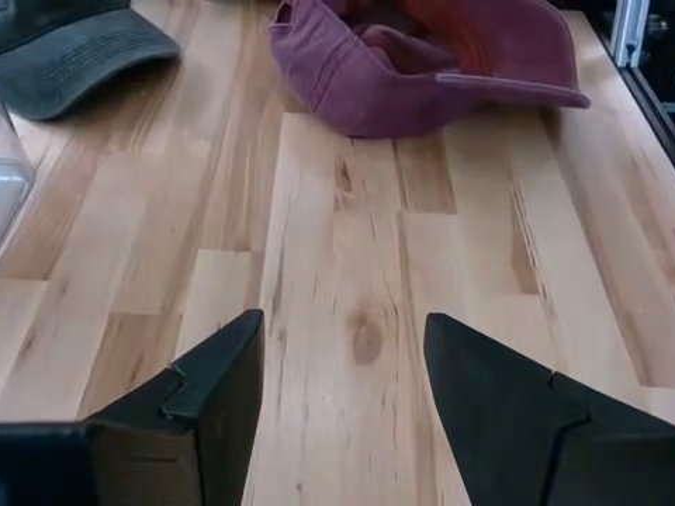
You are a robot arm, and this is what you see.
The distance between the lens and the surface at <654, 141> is 15.6 inches.
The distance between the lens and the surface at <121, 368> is 9.8 inches.
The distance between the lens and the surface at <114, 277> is 11.1 inches.
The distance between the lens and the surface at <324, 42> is 13.4 inches.
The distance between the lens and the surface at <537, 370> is 3.0 inches.
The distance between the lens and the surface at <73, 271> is 11.2 inches.
